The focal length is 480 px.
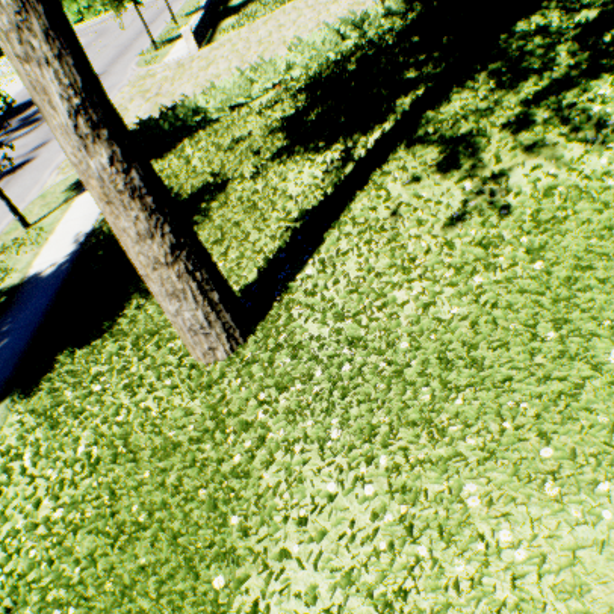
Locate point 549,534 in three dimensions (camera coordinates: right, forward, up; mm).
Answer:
(1535, 2851, -1436)

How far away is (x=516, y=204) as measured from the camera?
534 centimetres

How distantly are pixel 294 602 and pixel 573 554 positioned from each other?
1897 millimetres

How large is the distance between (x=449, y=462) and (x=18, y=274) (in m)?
10.0

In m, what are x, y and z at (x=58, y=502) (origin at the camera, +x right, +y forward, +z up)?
(-2.69, 5.17, -2.14)

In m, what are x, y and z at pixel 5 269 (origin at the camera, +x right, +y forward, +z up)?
(-6.40, 10.75, 0.73)

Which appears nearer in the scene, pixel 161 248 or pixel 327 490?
pixel 327 490

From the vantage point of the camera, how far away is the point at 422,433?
12.5ft

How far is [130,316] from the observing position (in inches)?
291

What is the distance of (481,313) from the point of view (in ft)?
14.3

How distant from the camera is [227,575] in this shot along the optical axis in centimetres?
365

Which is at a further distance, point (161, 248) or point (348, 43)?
point (348, 43)

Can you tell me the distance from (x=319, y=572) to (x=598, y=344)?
2.71 m

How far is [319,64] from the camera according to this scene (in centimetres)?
1239

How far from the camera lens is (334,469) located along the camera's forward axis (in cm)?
388

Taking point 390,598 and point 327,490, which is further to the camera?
point 327,490

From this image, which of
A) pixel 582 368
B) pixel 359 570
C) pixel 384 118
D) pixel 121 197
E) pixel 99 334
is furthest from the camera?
pixel 384 118

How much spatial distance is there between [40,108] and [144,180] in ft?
2.98

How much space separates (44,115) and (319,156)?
5038 millimetres

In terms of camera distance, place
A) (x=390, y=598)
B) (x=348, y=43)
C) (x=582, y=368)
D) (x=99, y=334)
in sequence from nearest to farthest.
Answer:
(x=390, y=598) < (x=582, y=368) < (x=99, y=334) < (x=348, y=43)

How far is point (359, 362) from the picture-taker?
15.3 feet

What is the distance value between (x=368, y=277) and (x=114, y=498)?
3567mm

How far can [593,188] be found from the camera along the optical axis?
4924 mm
